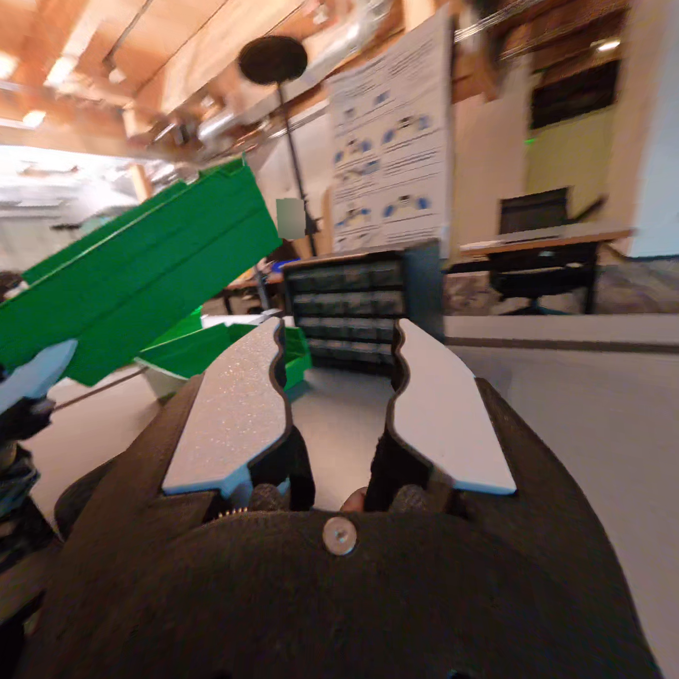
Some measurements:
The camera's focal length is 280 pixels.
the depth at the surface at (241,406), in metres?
Approximately 0.080 metres.
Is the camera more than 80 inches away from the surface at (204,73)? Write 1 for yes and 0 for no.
1
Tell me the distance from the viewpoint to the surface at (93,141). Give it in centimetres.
Roughly 387.1 centimetres from the viewpoint.
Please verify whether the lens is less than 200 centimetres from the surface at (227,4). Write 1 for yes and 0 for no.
0
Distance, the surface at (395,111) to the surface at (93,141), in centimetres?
About 525.9 centimetres, straight-line.
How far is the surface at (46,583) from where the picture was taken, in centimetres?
Roughly 35.5 centimetres.
